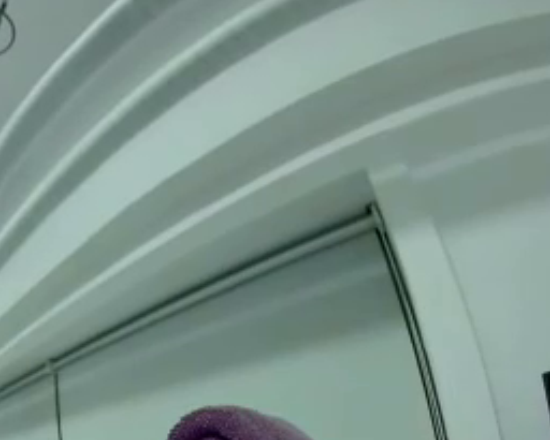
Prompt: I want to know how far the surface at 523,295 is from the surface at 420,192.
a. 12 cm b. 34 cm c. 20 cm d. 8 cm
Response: b.

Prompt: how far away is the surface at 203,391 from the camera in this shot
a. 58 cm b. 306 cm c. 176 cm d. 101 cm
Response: d.

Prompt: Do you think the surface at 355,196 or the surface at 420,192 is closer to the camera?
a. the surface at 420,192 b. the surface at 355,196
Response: a.

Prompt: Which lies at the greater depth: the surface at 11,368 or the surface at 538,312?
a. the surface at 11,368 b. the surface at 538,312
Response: a.

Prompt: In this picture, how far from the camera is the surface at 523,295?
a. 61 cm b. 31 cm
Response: a.

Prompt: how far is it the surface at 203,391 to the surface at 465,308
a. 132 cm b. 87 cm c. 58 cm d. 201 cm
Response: b.

